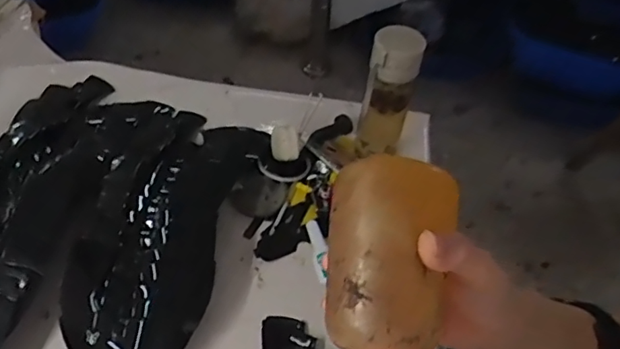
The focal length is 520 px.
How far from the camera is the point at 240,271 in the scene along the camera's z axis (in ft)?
2.276

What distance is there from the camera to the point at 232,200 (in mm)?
754

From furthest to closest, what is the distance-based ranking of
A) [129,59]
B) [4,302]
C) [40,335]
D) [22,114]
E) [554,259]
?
[129,59], [554,259], [22,114], [40,335], [4,302]

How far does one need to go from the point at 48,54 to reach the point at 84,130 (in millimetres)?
214

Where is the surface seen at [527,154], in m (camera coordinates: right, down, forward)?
(0.687, -0.063, 1.699)

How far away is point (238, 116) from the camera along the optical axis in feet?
2.974

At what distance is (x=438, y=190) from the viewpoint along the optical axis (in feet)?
0.884

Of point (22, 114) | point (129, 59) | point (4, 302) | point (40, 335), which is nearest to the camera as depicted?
point (4, 302)

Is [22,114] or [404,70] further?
[22,114]

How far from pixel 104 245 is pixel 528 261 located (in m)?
1.249

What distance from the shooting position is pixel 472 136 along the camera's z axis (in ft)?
5.676

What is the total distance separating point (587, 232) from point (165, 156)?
1310 millimetres

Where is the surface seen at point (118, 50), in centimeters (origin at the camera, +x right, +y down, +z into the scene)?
(-76.1, -49.2, 205.3)

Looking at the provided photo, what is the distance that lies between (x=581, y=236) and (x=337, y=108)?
1.021m

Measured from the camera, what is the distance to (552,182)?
1.637 meters

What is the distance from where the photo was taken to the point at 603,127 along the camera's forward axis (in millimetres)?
1660

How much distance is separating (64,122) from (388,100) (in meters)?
0.502

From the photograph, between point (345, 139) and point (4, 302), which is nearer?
point (4, 302)

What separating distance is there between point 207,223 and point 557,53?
4.011 ft

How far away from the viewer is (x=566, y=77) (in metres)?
1.568

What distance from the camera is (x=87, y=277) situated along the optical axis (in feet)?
2.015

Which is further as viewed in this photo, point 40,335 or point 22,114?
point 22,114

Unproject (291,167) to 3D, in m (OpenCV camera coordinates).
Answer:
(-0.030, -0.011, 0.832)
